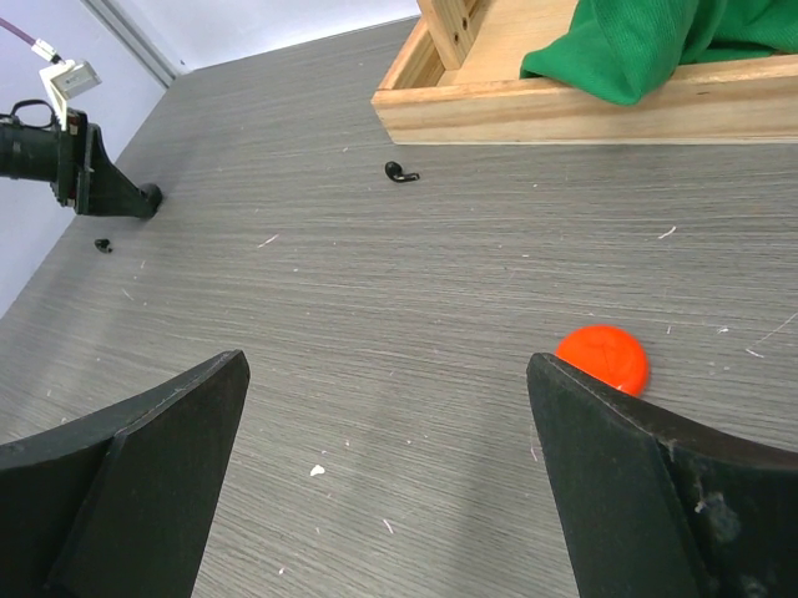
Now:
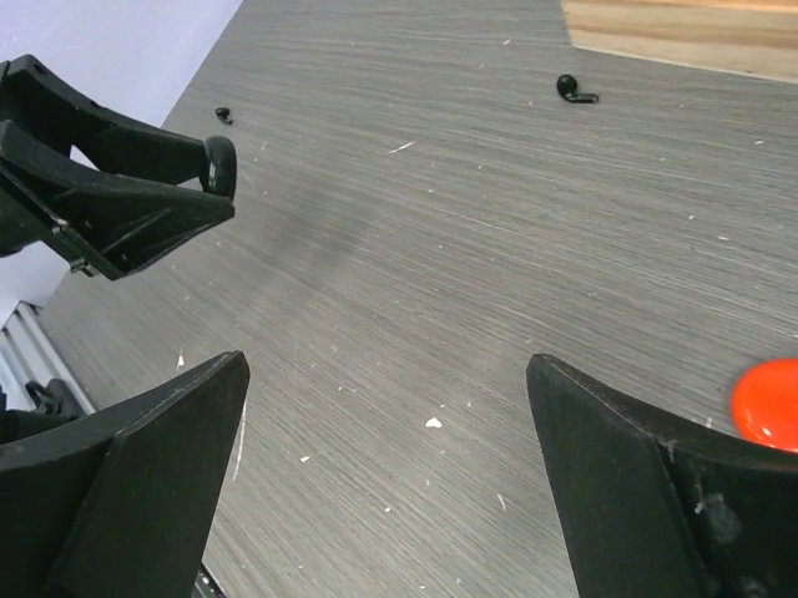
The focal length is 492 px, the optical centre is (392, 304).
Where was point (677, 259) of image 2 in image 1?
[496, 278]
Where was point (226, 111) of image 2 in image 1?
[105, 241]
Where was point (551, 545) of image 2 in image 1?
[438, 552]
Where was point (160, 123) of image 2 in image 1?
[38, 265]
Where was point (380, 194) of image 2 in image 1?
[252, 282]
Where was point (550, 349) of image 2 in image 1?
[410, 375]
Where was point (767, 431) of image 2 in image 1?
hidden
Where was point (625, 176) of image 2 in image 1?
[447, 226]
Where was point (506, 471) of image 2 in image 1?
[388, 495]
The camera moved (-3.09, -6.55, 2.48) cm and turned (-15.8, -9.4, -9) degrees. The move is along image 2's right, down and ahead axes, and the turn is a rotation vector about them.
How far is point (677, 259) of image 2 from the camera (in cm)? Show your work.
In image 1: (496, 278)
Lens distortion: small
Without the rotation = (496, 278) rotated by (15.8, 9.4, 9) degrees = (607, 157)
Parallax in y = 157 − 259 = -102 px
Pixels from centre = 157 − 304 = -147 px
Depth = (focal length × move down − pixels from centre × move ahead) / parallax = (492 × (-6.55) − (-147) × 2.48) / (-102) = (-3222.6 − (-364.56)) / (-102) = -2858.04 / (-102) = 28.0 cm
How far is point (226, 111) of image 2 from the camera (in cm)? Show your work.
In image 1: (105, 241)
Lens distortion: small
Without the rotation = (105, 241) rotated by (15.8, 9.4, 9) degrees = (209, 66)
Parallax in y = 66 − 111 = -45 px
Pixels from centre = 66 − 304 = -238 px
Depth = (focal length × move down − pixels from centre × move ahead) / parallax = (492 × (-6.55) − (-238) × 2.48) / (-45) = (-3222.6 − (-590.24)) / (-45) = -2632.36 / (-45) = 58.5 cm
